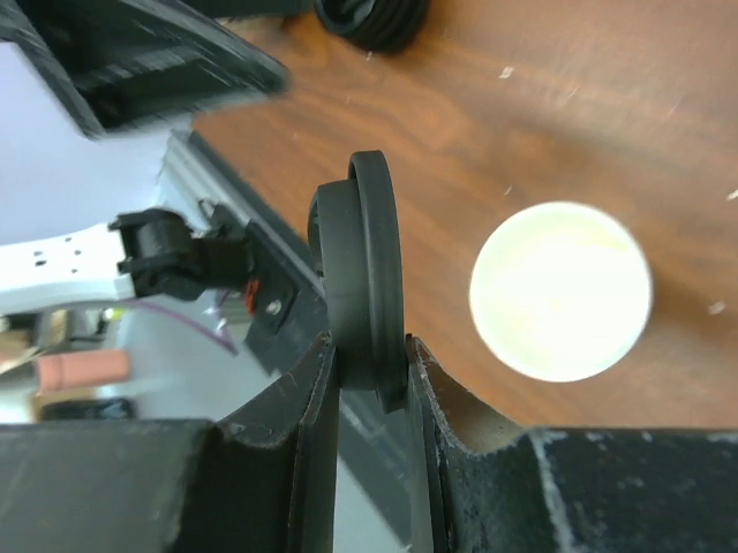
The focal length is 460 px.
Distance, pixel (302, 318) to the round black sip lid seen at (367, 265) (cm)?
Approx. 38.4 centimeters.
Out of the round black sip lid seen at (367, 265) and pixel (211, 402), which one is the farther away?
Pixel (211, 402).
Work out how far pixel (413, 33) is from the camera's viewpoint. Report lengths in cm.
Approx. 38.9 centimeters.
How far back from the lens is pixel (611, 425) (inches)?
Approx. 1.3 inches.
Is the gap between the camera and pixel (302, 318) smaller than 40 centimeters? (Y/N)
N.
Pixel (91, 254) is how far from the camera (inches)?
Approx. 16.5 inches.
